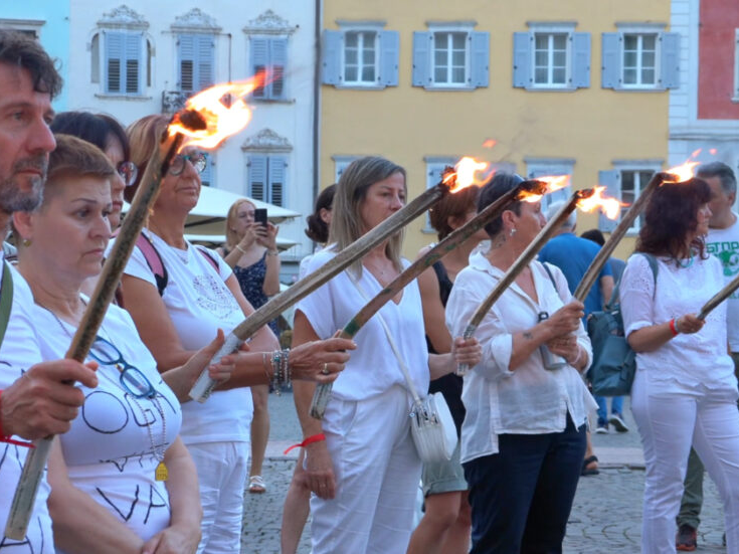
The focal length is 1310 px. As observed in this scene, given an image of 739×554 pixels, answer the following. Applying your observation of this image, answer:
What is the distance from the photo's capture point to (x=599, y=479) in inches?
403

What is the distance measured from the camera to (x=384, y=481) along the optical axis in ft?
17.2

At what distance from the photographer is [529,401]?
18.6 feet

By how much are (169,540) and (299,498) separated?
331 cm

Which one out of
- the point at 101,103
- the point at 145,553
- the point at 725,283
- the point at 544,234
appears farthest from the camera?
the point at 101,103

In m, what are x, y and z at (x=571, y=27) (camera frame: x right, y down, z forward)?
(4.78, -5.90, 31.27)

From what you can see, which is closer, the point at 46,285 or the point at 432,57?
the point at 46,285

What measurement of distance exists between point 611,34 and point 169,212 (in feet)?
92.3

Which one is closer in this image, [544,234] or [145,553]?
[145,553]

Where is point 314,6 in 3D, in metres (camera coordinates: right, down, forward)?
(-1.28, -6.27, 30.38)

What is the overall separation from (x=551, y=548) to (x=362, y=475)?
46.1 inches

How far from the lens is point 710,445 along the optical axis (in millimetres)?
6361

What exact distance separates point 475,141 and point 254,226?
74.3 feet

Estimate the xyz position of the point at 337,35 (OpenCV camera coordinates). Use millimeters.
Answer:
(-742, -5564, 30245)

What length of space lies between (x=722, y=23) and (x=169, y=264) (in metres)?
29.0

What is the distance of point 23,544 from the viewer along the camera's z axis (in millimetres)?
2583

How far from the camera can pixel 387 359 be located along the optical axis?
17.1ft

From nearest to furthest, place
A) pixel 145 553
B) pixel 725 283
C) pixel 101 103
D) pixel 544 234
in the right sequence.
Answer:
pixel 145 553
pixel 544 234
pixel 725 283
pixel 101 103

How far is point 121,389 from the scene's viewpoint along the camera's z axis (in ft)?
10.4

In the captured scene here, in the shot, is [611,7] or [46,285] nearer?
[46,285]

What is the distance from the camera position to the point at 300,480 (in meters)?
5.39

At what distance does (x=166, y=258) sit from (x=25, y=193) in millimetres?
1639

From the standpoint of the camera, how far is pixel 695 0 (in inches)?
1232
